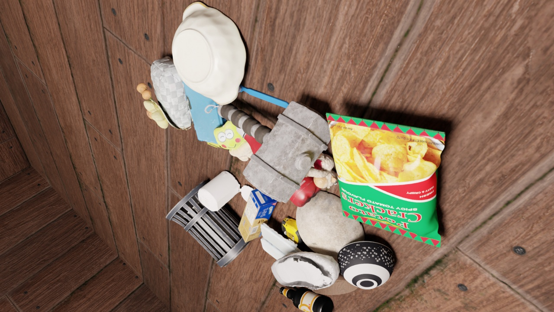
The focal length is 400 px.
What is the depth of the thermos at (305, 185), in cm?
88.5
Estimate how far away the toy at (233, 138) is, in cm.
97.0
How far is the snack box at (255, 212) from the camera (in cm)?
108.2
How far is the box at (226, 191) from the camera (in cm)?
109.8
